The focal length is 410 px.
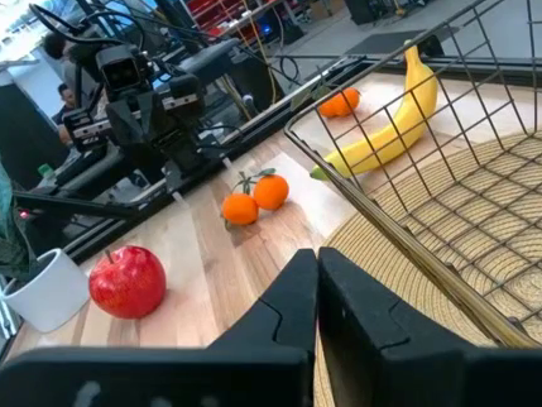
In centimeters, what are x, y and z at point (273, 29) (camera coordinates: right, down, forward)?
(2.3, -174.0, 403.5)

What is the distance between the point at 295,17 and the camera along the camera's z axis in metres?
4.093

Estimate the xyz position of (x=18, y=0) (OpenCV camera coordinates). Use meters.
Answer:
(-2.340, -1.876, 3.693)

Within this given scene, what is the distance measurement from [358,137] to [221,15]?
3.711 metres

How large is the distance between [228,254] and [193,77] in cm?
28.0

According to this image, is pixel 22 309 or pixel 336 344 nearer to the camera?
pixel 336 344

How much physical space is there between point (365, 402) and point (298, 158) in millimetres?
493

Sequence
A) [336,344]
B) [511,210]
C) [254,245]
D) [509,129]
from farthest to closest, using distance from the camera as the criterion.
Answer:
1. [254,245]
2. [509,129]
3. [511,210]
4. [336,344]

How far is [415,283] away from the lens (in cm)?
28.8

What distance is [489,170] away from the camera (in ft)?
1.114

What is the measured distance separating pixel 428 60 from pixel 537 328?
442mm

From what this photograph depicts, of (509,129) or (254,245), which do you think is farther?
(254,245)

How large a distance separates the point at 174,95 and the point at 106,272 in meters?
0.270

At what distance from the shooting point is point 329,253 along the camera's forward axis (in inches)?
3.96

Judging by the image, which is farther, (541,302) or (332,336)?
(541,302)

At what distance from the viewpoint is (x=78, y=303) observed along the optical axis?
0.589 m

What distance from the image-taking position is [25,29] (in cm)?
378.5

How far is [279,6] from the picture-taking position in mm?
4001

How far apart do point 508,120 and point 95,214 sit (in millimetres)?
652

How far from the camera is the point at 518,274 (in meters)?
0.251

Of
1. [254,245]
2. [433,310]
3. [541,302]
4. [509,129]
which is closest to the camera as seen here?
[541,302]

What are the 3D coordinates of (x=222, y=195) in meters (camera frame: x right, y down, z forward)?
(-0.070, -0.012, 0.589)

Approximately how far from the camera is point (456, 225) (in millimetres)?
310
